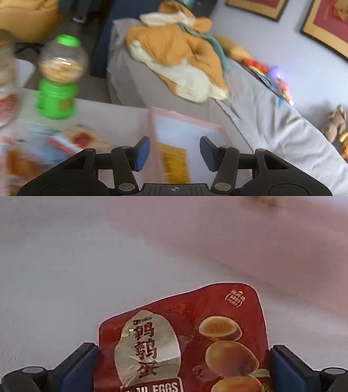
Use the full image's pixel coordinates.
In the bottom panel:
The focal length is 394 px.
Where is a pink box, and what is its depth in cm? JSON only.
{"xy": [260, 212], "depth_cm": 21.0}
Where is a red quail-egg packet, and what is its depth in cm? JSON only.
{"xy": [186, 377], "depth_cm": 11.8}
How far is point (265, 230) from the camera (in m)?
0.214
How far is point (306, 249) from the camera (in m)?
0.205
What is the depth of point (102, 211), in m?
0.285
